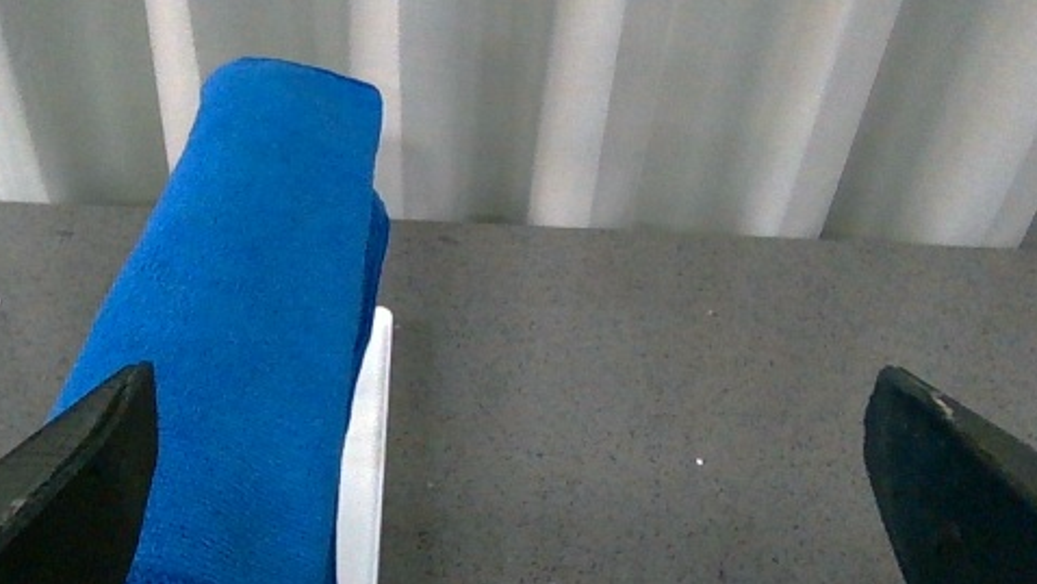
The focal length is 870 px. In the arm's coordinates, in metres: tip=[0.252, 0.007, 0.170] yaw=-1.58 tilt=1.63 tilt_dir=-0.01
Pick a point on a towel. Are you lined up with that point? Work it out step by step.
Towel: at (244, 292)
Spot straight below the gripper: below the image
Offset right in the image: about -0.074 m
Offset up in the image: about 0.200 m
Image right, in the arm's axes = (cos(yaw), sin(yaw)) = (cos(-1.58), sin(-1.58)) = (-0.009, -1.000)
Image up, in the arm's axes = (-sin(yaw), cos(yaw)) = (1.000, -0.009)
Move = offset right * image right + offset up * image up = -0.074 * (-0.009, -1.000) + 0.200 * (1.000, -0.009) = (0.201, 0.072) m
New position = tip + move = (0.252, 0.007) + (0.201, 0.072) = (0.453, 0.079) m
Length of the move = sqrt(0.201^2 + 0.072^2) = 0.214 m
Lined up (within 0.02 m)? 0.214 >= 0.02, so no
